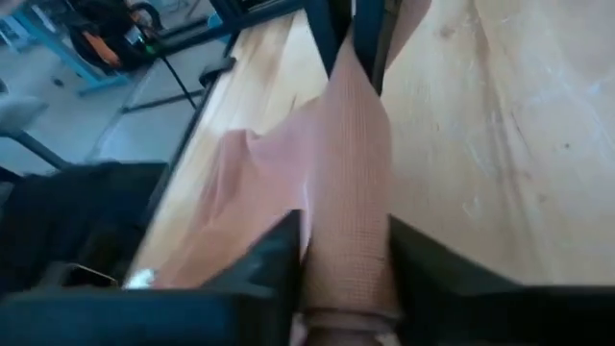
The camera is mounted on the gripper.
[INFO] spatial distance the surface at x=461, y=187 to the surface at x=234, y=68: 13.6 inches
[INFO] nearer to lens (the surface at x=201, y=191 / the surface at x=259, y=272): The surface at x=259, y=272
[INFO] nearest to cam (the surface at x=489, y=17|the surface at x=461, y=187): The surface at x=461, y=187
[INFO] distance from camera to the surface at x=473, y=177: 7.8 inches
[INFO] the surface at x=234, y=68 depth (from camera): 17.0 inches
